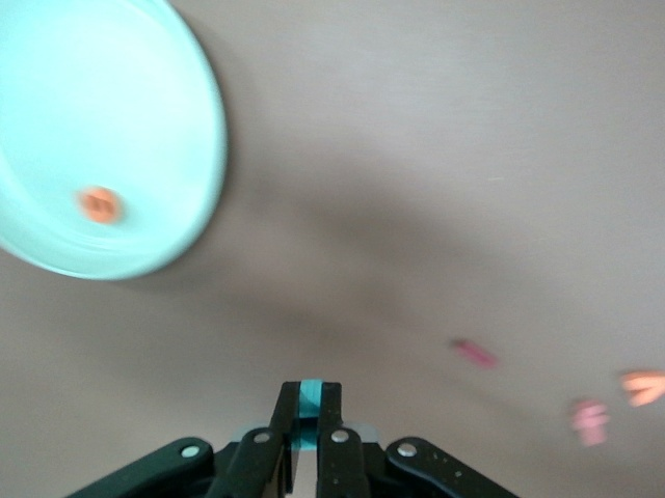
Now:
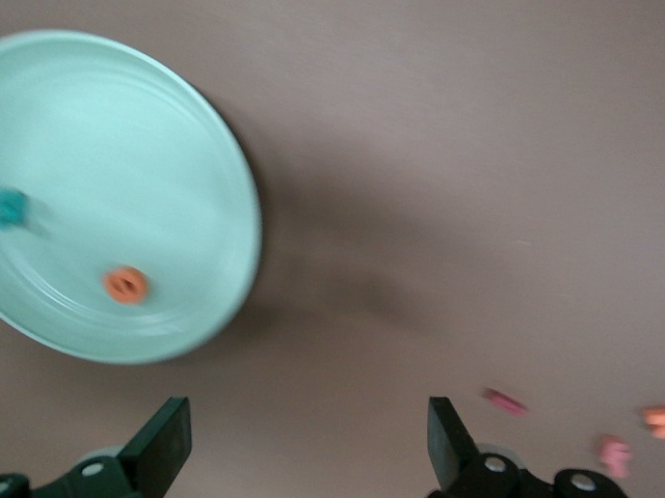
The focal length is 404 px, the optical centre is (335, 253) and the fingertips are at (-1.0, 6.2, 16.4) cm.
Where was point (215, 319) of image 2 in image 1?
[172, 244]
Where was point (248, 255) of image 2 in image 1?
[205, 195]
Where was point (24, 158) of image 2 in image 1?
[17, 57]
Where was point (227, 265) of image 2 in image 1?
[188, 199]
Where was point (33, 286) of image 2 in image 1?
[13, 196]
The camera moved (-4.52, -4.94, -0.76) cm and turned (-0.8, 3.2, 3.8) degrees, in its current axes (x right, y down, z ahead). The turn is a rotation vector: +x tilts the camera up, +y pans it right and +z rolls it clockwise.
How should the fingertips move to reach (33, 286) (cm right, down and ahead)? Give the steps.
Same point in image 1: (13, 196)
Lens distortion: small
Without the rotation = (13, 196) rotated by (0.8, -3.2, -3.8) degrees = (-30, 211)
Parallax in y = 211 − 286 = -75 px
Pixels from centre = 211 − 253 = -42 px
Depth = (focal length × move down − pixels from centre × move ahead) ÷ parallax = (404 × (-4.94) − (-42) × (-0.76)) ÷ (-75) = (-1995.76 − 31.92) ÷ (-75) = -2027.68 ÷ (-75) = 27.0 cm
Right of the camera ≈ -20.4 cm
Down from the camera ≈ 2.3 cm
Offset = (right, down, depth) − fingertips = (-20.4, 2.3, 27.0) − (-1.0, 6.2, 16.4) = (-19.4, -3.9, 10.6) cm
If I closed now, would that point be between the fingertips? no
